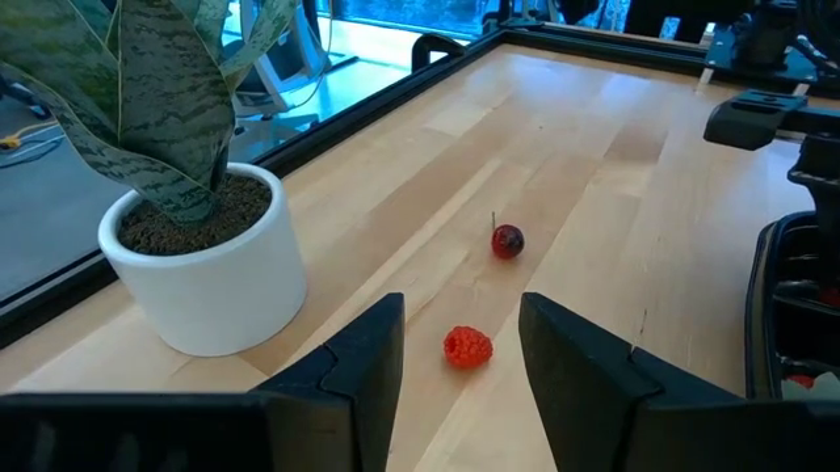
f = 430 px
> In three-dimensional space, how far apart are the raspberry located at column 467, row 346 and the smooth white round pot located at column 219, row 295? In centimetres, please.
That's roughly 13.1 centimetres.
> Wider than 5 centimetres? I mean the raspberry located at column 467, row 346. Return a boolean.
False
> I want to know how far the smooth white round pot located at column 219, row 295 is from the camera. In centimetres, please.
The depth is 21.4 centimetres.
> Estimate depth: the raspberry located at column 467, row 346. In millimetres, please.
Around 230 millimetres.
